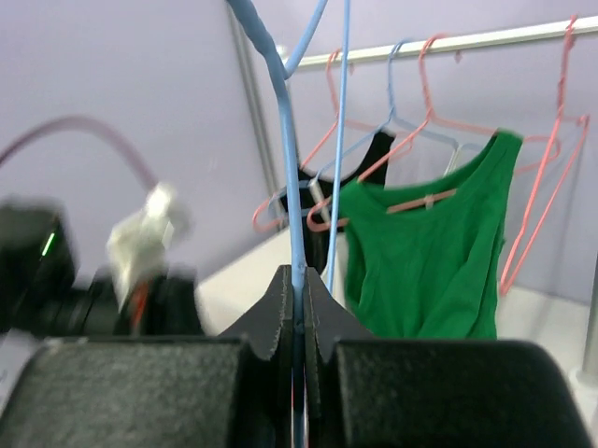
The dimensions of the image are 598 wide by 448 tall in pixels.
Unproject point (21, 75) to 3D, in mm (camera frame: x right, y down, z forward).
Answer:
(-520, -284, 671)

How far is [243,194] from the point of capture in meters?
1.107

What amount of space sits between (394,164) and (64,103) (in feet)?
2.332

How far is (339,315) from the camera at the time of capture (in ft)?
0.307

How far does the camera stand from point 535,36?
40.1 cm

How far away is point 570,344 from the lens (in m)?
0.629

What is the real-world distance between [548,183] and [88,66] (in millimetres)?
925

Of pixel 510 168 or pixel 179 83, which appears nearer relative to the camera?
pixel 510 168

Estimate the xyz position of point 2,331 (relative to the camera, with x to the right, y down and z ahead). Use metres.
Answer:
(-0.236, 0.082, 0.285)

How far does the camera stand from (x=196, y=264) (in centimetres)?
103.8

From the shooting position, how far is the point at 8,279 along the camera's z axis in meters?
0.262

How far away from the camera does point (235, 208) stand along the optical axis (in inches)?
43.20

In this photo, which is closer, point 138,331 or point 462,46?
point 138,331

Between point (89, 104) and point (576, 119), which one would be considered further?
point (89, 104)

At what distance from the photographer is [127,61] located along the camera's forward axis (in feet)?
2.604

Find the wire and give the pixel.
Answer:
(296, 225)

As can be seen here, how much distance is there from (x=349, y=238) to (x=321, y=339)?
1.561ft

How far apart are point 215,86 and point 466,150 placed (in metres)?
0.644
